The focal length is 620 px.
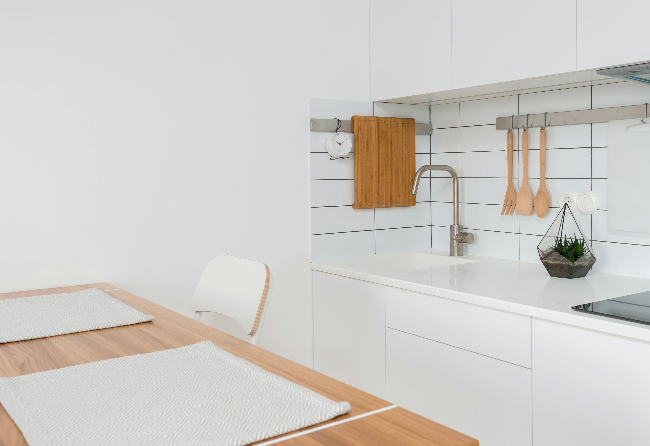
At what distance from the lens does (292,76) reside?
7.77 ft

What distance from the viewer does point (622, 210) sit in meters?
2.00

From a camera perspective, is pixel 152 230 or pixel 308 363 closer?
pixel 152 230

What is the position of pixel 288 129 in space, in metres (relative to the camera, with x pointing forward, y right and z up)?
(2.37, -0.14, 0.36)

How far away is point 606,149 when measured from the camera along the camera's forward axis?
2.05 m

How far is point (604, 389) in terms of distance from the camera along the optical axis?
4.94ft

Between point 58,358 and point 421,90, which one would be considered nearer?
point 58,358

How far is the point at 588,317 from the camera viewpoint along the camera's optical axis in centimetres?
152

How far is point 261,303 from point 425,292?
0.63 m

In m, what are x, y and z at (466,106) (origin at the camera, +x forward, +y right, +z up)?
(2.57, 0.60, 0.50)

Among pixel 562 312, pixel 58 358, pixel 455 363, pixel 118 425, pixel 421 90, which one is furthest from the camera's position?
pixel 421 90

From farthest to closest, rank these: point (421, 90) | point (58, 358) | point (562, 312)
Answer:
point (421, 90)
point (562, 312)
point (58, 358)

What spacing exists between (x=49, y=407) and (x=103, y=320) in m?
0.52

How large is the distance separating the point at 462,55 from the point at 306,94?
633 millimetres

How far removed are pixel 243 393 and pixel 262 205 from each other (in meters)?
1.43

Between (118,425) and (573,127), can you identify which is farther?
(573,127)

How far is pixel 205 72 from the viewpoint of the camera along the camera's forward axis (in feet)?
7.10

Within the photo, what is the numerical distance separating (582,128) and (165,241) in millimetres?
1495

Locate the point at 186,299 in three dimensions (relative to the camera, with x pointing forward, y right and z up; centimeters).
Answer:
(218, -48, -26)

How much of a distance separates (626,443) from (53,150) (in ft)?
5.76

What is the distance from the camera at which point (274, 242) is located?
237 cm

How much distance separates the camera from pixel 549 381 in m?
1.63

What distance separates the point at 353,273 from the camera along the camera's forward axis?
227cm
